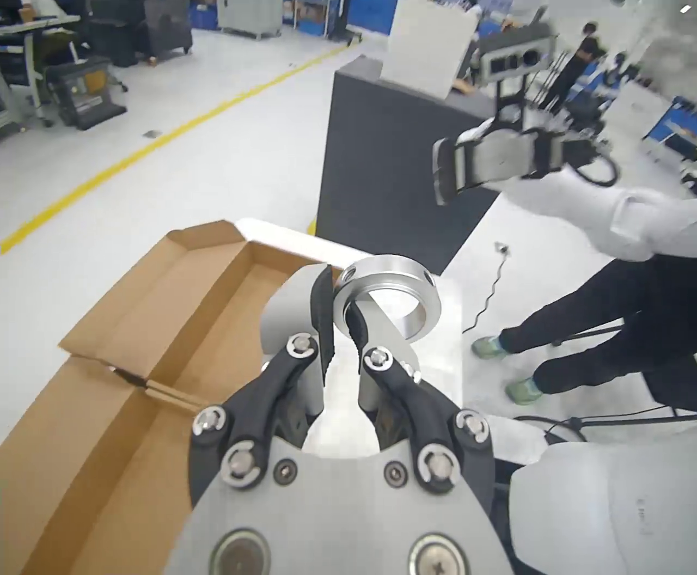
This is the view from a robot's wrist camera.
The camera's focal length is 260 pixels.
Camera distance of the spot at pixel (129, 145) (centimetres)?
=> 191.2 cm or so.
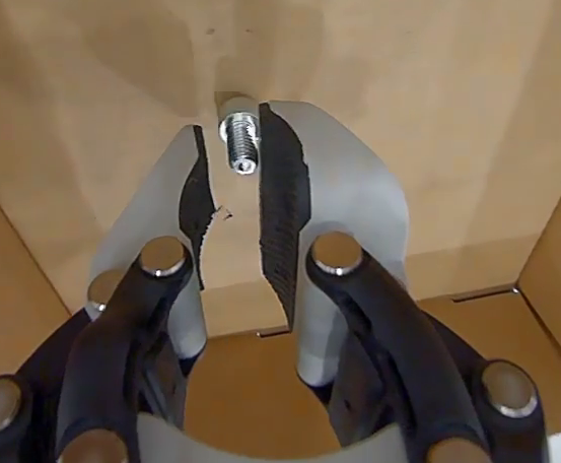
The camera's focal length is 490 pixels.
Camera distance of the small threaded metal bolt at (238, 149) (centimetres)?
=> 13.3 cm or so.
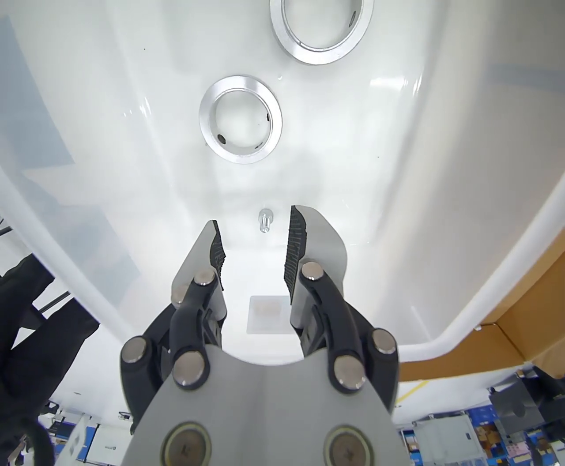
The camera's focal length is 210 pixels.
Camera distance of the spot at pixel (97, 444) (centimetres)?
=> 405.9 cm or so.
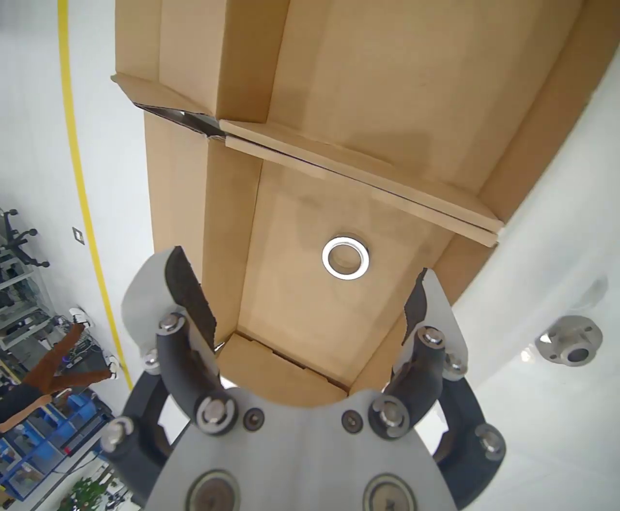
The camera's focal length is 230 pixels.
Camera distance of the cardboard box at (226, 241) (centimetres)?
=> 26.2 cm or so.
